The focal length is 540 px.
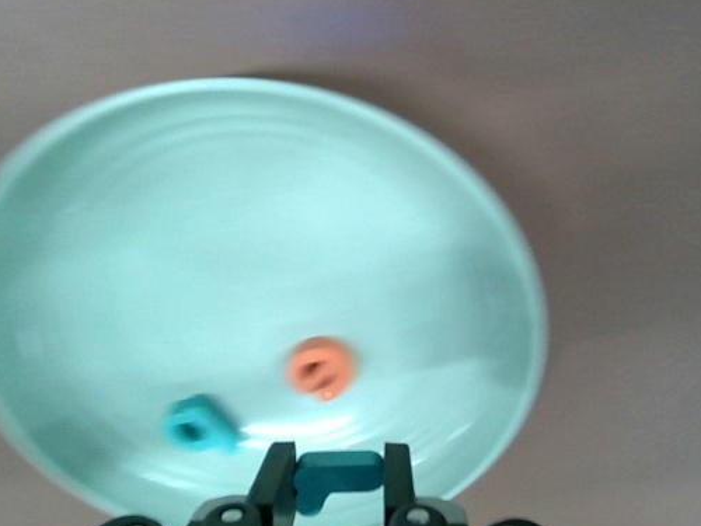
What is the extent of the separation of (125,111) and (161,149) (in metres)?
0.02

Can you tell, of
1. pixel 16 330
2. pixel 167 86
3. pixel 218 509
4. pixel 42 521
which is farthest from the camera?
pixel 42 521

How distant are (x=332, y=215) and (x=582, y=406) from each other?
0.14 meters

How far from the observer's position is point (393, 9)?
16.0 centimetres

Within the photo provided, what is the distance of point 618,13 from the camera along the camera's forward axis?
0.521 feet

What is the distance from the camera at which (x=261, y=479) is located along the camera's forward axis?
13.6 centimetres

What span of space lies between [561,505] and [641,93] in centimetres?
19.9

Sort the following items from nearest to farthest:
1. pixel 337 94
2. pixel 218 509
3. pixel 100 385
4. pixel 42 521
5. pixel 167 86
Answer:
1. pixel 218 509
2. pixel 167 86
3. pixel 337 94
4. pixel 100 385
5. pixel 42 521

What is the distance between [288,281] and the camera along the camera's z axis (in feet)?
0.65

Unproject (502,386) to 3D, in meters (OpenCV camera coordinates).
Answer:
(0.058, 0.047, 0.204)

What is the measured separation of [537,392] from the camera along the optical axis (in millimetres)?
227

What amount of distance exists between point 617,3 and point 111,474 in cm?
25.4

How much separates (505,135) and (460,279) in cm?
5.2

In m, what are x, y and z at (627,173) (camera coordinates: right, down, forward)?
(0.095, -0.031, 0.181)

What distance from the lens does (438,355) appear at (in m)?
0.21

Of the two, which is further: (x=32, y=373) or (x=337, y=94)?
(x=32, y=373)

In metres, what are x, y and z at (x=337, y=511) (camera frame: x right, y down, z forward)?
(-0.006, 0.112, 0.241)

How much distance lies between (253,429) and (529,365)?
0.12 meters

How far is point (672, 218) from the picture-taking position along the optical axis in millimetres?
189

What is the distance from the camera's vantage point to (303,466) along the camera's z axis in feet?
0.48

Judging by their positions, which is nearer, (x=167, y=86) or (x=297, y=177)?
(x=167, y=86)

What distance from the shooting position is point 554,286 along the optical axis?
20.3 centimetres
